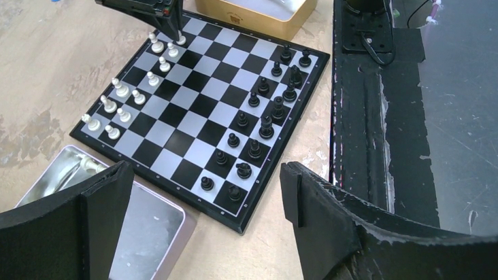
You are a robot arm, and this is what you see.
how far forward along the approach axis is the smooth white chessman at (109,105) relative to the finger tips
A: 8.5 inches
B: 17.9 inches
A: 8.5 inches
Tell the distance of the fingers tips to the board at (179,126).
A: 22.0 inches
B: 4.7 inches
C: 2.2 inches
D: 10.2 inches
D: 10.2 inches
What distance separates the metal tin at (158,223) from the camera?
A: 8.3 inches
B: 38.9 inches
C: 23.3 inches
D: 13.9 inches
D: 13.9 inches
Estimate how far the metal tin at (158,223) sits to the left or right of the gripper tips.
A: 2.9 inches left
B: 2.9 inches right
A: 2.9 inches left
